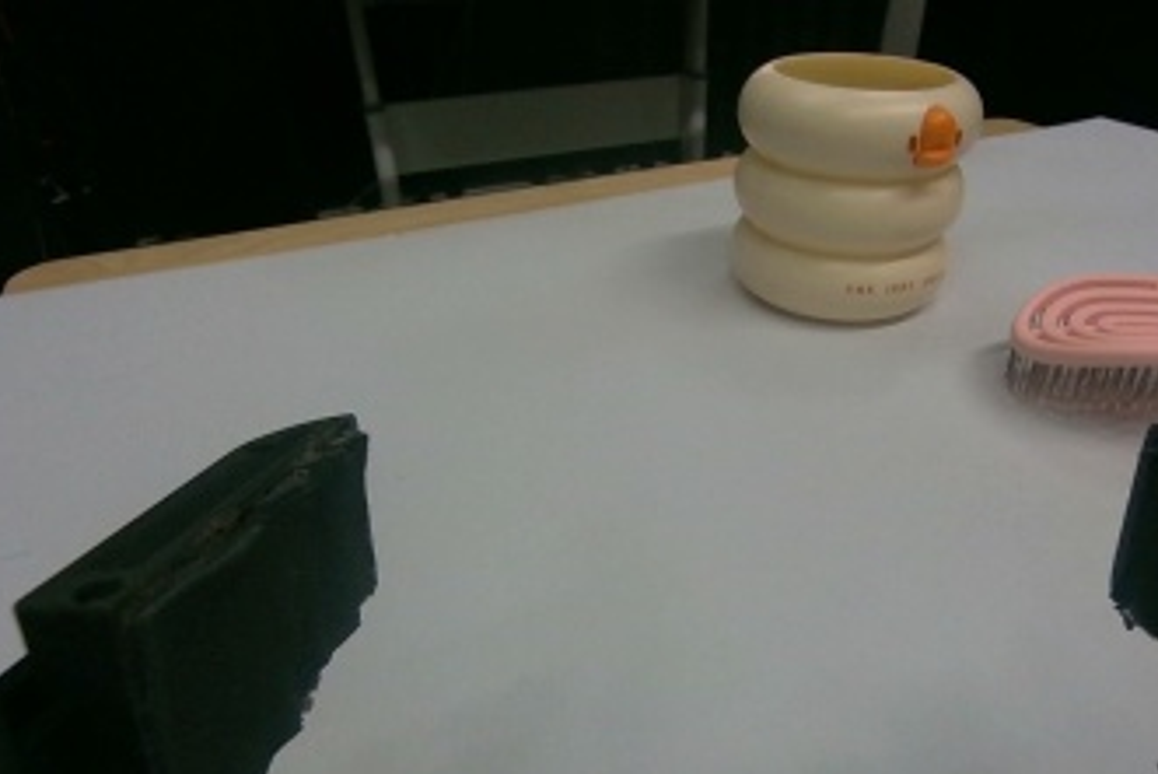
Tap the pink hairbrush on its right side, camera view. Does the pink hairbrush end up closer or farther, relative to the cup? -> closer
From which side of the photo should a sideways-moving cover start so that the pink hairbrush stays visible longer than the cup, left or right? -> left
